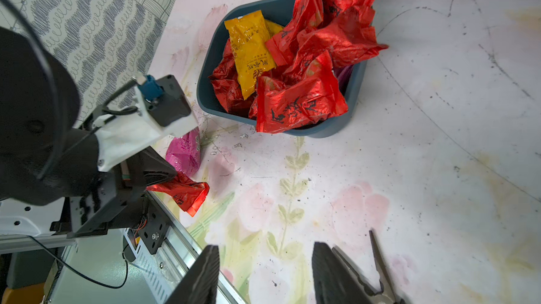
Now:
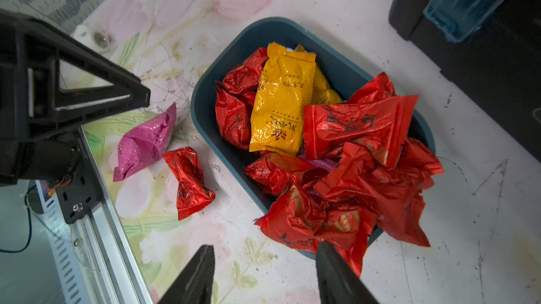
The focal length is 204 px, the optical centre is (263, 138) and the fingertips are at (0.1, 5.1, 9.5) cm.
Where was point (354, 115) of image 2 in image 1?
[296, 17]
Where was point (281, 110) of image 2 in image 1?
[251, 56]
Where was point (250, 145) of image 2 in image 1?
[243, 95]
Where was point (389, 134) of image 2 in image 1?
[313, 0]
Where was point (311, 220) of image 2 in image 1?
[281, 86]
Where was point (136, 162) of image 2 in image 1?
[180, 170]
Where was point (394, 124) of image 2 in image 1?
out of view
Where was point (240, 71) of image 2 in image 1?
[223, 63]
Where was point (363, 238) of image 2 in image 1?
[329, 73]
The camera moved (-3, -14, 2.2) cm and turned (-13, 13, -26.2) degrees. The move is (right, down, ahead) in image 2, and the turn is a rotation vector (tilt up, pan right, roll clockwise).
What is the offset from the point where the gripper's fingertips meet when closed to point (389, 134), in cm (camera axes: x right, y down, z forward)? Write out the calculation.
Same point in image 1: (313, 0)
Lens distortion: small
With the camera's turn undone = (313, 0) rotated by (13, -13, 26.2) degrees = (344, -33)
Disparity in y = -33 - 134 = -167 px
Pixels from centre = -33 - 138 = -171 px
Depth = (focal length * move down - pixels from centre * move ahead) / disparity = (204 * (-14) - (-171) * 2.2) / (-167) = (-2856 - (-376.2)) / (-167) = -2479.8 / (-167) = 14.8 cm
Right of the camera = (x - centre x) * depth / focal length = (389 - 263) * 14.8 / 204 = 9.1 cm
Down from the camera = (y - centre y) * depth / focal length = (134 - 138) * 14.8 / 204 = -0.3 cm
Offset = (right, down, depth) - fingertips = (9.1, -0.3, 14.8) - (0.1, 5.1, 9.5) = (9.0, -5.4, 5.3) cm
Between the fingers? no
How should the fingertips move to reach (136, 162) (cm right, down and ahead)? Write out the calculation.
Same point in image 1: (180, 170)
Lens distortion: small
With the camera's turn undone = (180, 170) rotated by (13, -13, 26.2) degrees = (124, 69)
Disparity in y = 69 - 162 = -93 px
Pixels from centre = 69 - 138 = -69 px
Depth = (focal length * move down - pixels from centre * move ahead) / disparity = (204 * (-14) - (-69) * 2.2) / (-93) = (-2856 - (-151.8)) / (-93) = -2704.2 / (-93) = 29.1 cm
Right of the camera ~ -18.1 cm
Down from the camera ~ 3.1 cm
Offset = (right, down, depth) - fingertips = (-18.1, 3.1, 29.1) - (0.1, 5.1, 9.5) = (-18.2, -2.0, 19.6) cm
Between the fingers? no
